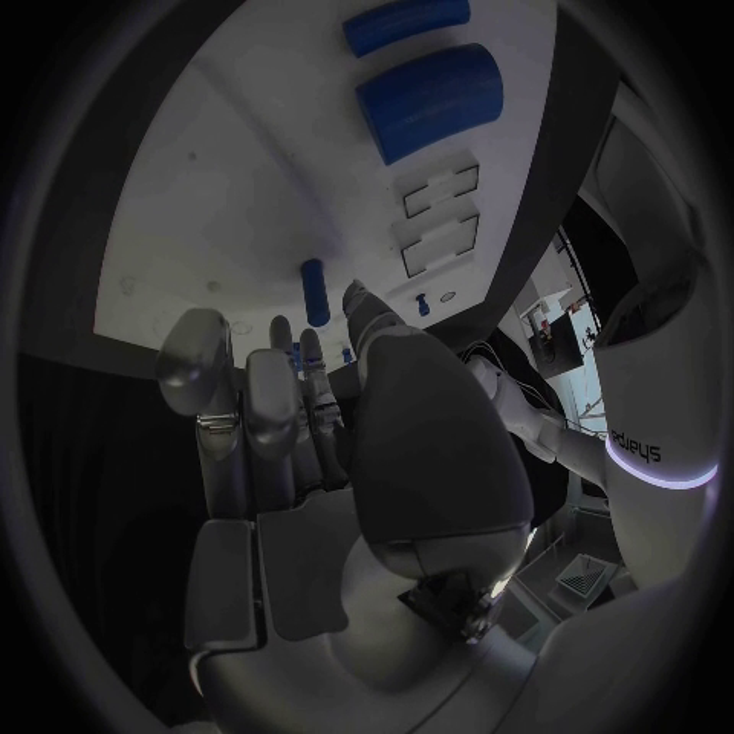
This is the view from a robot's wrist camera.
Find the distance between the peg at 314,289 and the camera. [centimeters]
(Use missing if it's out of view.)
13.5 cm
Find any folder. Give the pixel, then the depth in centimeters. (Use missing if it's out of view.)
missing
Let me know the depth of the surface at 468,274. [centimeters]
23.6 cm
